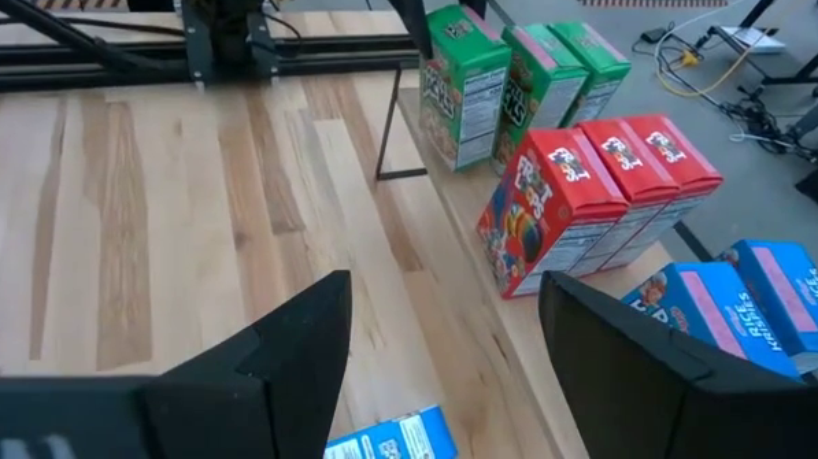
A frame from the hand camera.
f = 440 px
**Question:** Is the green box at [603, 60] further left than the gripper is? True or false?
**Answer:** false

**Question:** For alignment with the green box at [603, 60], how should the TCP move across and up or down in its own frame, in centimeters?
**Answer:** It's 15.8 centimeters right and 4.8 centimeters up.

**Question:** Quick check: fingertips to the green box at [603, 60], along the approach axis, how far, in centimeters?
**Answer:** Something like 30.2 centimeters.

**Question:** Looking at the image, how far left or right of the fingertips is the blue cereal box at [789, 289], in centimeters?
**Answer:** 21.6 centimeters right.

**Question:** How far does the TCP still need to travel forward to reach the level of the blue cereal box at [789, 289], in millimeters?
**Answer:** 131 millimeters.

